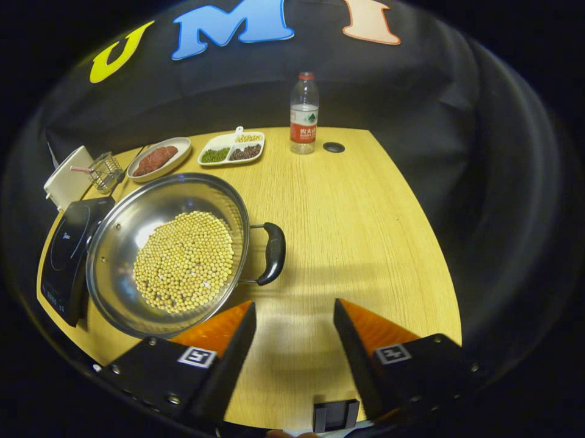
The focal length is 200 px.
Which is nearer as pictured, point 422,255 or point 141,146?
point 422,255

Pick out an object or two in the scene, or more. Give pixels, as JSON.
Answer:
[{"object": "induction cooktop", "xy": [67, 255]}]

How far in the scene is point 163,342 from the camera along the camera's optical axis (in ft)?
0.20

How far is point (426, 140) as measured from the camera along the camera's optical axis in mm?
488

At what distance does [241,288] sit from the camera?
237 mm

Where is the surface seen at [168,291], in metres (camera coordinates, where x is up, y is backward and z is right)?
(-0.113, -0.215, -0.173)

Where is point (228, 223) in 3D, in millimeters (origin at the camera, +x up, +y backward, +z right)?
(-7, -272, -92)

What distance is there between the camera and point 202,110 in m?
0.47

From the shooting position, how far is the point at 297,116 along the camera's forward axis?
36.1 centimetres

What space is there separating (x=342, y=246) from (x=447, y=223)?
2.134ft

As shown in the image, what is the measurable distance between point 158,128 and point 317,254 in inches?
27.03

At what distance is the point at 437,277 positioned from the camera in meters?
0.23

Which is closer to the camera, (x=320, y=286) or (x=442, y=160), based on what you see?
(x=320, y=286)

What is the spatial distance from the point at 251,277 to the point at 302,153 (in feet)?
1.09

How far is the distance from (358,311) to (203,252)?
228 millimetres

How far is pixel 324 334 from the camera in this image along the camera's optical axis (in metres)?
0.19

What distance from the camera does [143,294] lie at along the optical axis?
0.20 m
